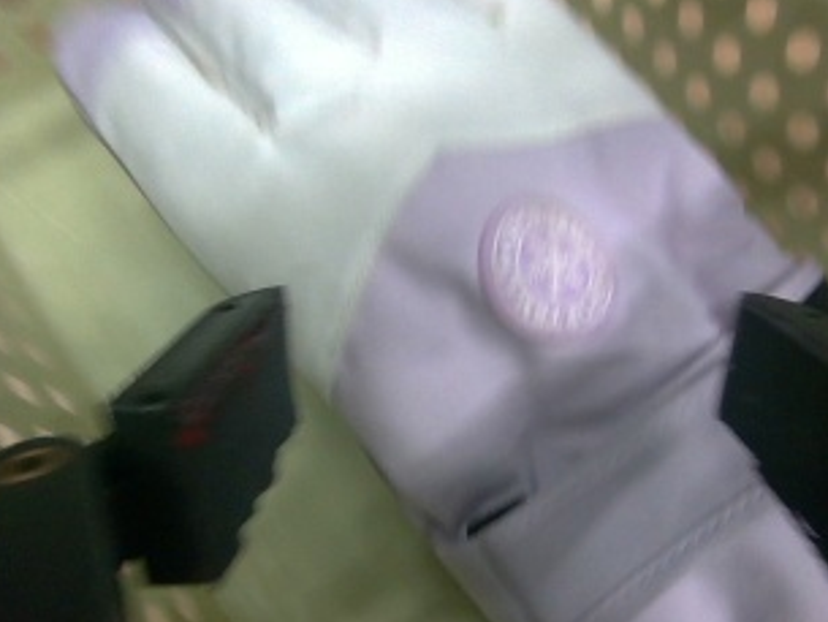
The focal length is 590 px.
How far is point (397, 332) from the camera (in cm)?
11.4
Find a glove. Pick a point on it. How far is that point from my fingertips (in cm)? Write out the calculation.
Where the fingertips would meet: at (503, 346), depth ≈ 11.4 cm
Glove: at (530, 321), depth ≈ 11.4 cm
Forward = object depth - fingertip depth = 11.4 - 11.4 = 0.0 cm
Right of the fingertips ≈ 0.5 cm
Down from the fingertips ≈ -0.5 cm
Straight-line distance = √(forward² + right² + down²) = √(0.0² + 0.5² + (-0.5)²) = 0.7 cm
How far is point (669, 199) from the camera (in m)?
0.136
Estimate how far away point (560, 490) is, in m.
0.111
